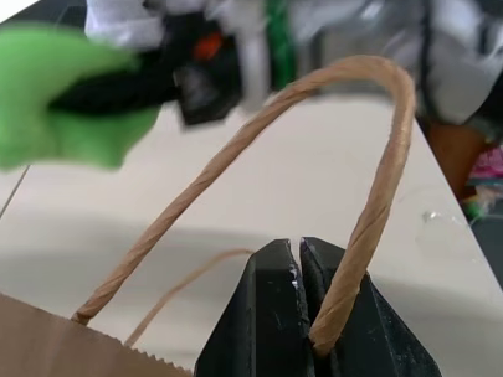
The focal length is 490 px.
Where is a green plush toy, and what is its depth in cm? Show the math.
Pixel: (15, 75)
Opposite edges: (59, 29), (62, 162)
Size in the image = sqrt((62 - 59)^2 + (162 - 29)^2) = 133 px
Actual size: about 7.0 cm
Distance from the camera = focal length * actual size / size in the image = 490 * 7.0 / 133 = 25.8 cm
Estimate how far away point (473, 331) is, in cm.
35.2
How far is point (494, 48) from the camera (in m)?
0.265
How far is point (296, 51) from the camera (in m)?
0.266
